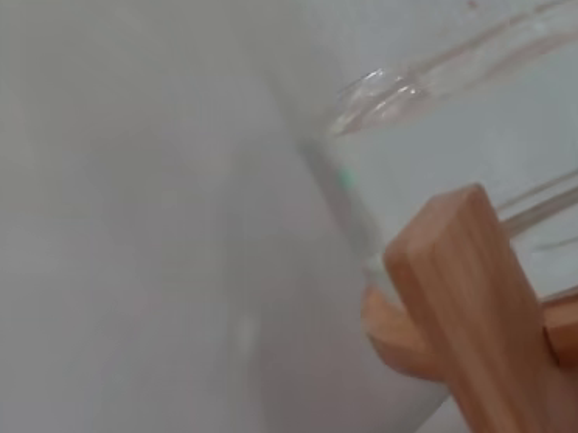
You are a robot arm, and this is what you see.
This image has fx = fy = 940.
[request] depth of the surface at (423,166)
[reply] approximately 24.3 centimeters
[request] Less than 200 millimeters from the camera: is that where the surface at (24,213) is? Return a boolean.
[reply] false
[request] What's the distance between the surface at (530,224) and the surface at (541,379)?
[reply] approximately 4.2 centimeters
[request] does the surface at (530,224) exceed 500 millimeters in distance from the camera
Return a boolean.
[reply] false
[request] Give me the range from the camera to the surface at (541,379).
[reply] approximately 22.1 centimeters
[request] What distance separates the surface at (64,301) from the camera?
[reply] approximately 34.4 centimeters
